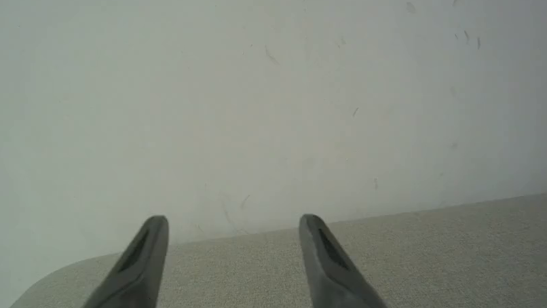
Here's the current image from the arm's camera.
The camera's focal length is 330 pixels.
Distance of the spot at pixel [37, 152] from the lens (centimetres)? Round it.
54 centimetres.
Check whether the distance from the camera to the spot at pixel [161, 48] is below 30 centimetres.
Nope.
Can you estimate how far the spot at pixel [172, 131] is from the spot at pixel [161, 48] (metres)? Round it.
0.13 metres.
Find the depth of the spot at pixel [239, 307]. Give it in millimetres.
313 millimetres.
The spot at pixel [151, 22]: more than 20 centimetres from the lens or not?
Yep.
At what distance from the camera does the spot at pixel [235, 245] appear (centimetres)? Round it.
44 centimetres.
